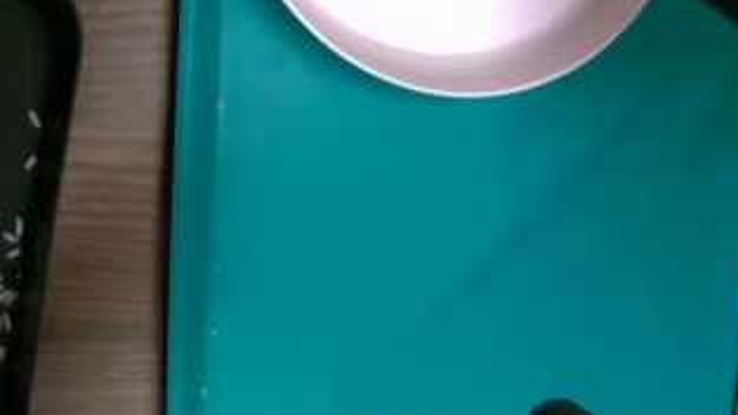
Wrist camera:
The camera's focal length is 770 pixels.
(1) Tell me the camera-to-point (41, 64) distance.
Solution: 25.4 centimeters
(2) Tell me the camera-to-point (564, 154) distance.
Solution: 33.6 centimeters
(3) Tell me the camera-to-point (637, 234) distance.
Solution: 35.5 centimeters
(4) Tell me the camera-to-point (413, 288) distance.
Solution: 32.1 centimeters
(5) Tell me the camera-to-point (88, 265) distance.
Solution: 27.4 centimeters
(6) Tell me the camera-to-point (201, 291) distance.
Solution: 28.8 centimeters
